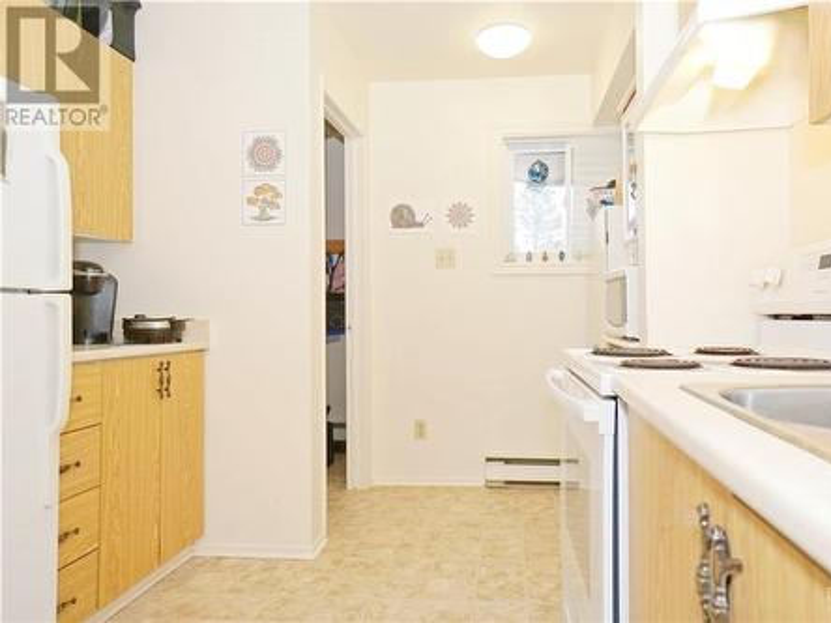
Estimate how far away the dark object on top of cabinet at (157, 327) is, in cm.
240.0
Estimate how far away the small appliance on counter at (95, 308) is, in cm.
226.4
